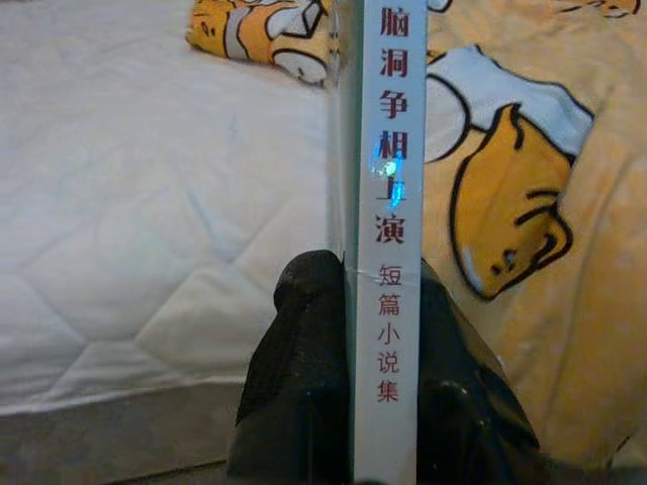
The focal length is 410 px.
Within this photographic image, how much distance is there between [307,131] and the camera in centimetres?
46.1

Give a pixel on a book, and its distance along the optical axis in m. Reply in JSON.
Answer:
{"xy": [388, 202], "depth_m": 0.061}

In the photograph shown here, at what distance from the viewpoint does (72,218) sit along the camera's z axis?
413mm

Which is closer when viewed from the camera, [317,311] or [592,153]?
[317,311]

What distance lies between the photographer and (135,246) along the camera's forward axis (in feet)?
1.261

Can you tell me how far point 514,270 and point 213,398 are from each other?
0.310 m

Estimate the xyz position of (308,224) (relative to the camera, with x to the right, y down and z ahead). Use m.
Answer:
(-0.016, -0.018, 0.380)

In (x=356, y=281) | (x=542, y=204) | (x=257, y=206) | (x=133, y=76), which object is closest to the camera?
(x=356, y=281)

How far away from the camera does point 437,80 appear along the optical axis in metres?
0.391

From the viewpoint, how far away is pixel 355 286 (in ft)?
0.198

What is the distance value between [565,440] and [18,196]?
24.13 inches

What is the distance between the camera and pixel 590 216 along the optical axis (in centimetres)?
32.9

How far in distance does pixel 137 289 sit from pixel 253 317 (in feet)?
0.349

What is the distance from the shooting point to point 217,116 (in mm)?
512

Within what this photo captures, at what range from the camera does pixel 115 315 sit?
1.198 feet

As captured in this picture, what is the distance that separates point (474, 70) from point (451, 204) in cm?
15.4

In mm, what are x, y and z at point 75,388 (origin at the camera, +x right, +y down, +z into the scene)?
(-228, 131, 374)

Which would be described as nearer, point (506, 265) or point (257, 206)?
point (506, 265)
